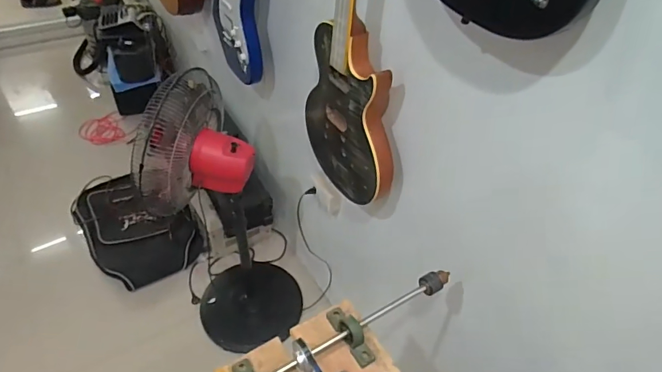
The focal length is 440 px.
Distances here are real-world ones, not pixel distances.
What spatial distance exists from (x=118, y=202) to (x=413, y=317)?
57.92 inches

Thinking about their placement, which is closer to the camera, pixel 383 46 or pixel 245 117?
pixel 383 46

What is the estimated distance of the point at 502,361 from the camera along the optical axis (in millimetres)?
974

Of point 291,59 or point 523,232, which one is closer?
point 523,232

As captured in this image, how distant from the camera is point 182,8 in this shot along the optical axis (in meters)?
1.809

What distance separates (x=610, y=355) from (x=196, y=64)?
80.16 inches

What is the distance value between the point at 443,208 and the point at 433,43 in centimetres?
38.4

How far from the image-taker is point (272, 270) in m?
1.816

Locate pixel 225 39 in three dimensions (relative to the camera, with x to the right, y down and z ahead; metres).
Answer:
(-0.353, -0.494, 1.478)

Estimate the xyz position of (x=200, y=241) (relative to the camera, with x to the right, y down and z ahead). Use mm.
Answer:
(-568, 244, 1916)

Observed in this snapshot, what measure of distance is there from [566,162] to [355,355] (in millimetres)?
521

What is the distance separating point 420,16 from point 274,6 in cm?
67.4

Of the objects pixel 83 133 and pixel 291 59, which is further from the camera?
pixel 83 133

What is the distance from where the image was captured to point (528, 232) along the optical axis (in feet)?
2.907

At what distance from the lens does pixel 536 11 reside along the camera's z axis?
0.535 meters

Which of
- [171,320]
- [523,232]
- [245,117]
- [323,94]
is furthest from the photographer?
[245,117]

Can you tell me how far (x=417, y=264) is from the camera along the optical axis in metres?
1.148

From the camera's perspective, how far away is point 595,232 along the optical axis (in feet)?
2.507

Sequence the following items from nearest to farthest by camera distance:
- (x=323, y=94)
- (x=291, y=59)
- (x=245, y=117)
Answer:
(x=323, y=94) → (x=291, y=59) → (x=245, y=117)

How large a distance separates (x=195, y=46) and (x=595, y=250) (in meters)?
1.955

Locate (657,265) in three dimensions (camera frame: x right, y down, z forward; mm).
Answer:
(494, 120, 664)

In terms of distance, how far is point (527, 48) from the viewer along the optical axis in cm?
67.0

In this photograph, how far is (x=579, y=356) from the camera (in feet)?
2.696
